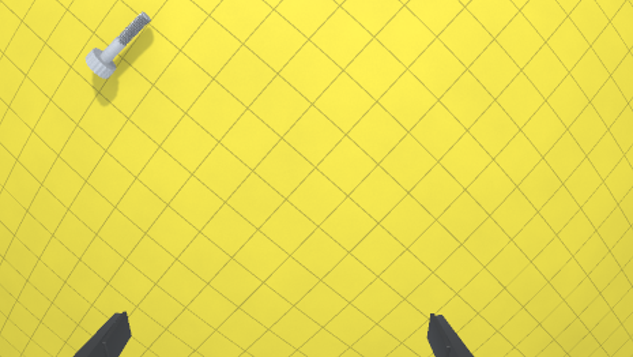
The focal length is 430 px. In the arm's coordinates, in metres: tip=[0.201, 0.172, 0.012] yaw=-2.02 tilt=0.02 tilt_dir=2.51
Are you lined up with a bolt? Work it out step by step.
Bolt: at (106, 57)
Where the gripper would land: (285, 245)
Error right in the picture ≈ -0.075 m
Error up in the picture ≈ 0.091 m
Picture right, in the arm's axes = (cos(yaw), sin(yaw)) = (cos(-2.02), sin(-2.02)) = (-0.434, -0.901)
Picture up, in the arm's axes = (-sin(yaw), cos(yaw)) = (0.901, -0.434)
Move = error right × picture right + error up × picture up = -0.075 × (-0.434, -0.901) + 0.091 × (0.901, -0.434) = (0.115, 0.028) m
Target = tip + move = (0.201, 0.172) + (0.115, 0.028) = (0.316, 0.200) m
Distance to move = √(0.115² + 0.028²) = 0.118 m
Lined up (within 0.02 m)? 0.118 ≥ 0.02, so no
